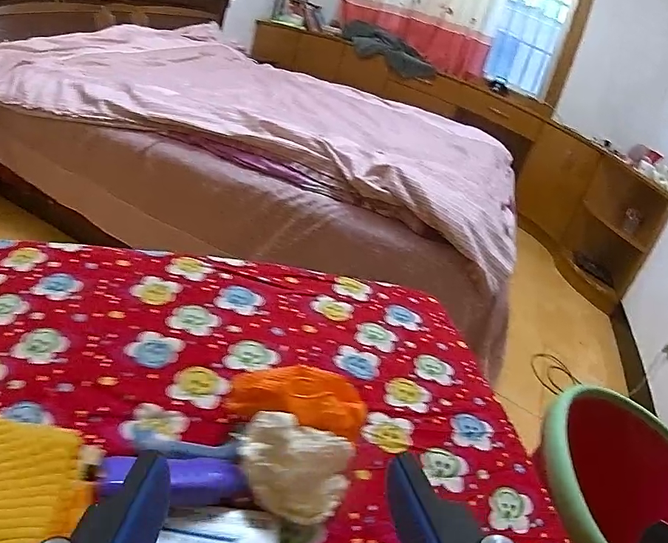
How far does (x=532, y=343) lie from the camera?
1717 millimetres

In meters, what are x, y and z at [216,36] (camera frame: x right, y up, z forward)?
(-0.710, 1.563, 2.620)

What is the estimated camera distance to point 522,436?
1.22 meters

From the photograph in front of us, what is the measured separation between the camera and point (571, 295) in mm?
2373

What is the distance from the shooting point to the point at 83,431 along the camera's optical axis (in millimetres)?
232

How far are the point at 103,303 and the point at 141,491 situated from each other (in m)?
0.29

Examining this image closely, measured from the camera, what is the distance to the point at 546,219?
290.9cm

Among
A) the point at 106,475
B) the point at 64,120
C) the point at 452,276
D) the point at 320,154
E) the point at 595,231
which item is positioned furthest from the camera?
the point at 595,231

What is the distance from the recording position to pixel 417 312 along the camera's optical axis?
18.55 inches

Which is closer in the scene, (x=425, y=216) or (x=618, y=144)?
(x=425, y=216)

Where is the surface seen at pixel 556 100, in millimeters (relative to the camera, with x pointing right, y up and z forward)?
(1727, 1375, 3057)

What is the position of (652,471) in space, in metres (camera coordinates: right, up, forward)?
(0.387, -0.212, 0.401)

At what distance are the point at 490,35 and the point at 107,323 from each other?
11.664ft

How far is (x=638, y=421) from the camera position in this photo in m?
0.42

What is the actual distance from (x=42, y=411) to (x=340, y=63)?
3448 mm

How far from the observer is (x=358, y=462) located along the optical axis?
10.98 inches

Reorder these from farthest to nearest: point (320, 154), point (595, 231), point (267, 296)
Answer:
point (595, 231), point (320, 154), point (267, 296)

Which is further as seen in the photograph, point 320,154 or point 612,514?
point 320,154

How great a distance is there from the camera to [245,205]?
3.360ft

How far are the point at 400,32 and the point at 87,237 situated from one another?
9.742 feet

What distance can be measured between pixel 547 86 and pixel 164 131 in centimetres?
311.2

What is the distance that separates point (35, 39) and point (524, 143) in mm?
2968

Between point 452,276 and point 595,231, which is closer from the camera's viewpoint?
point 452,276
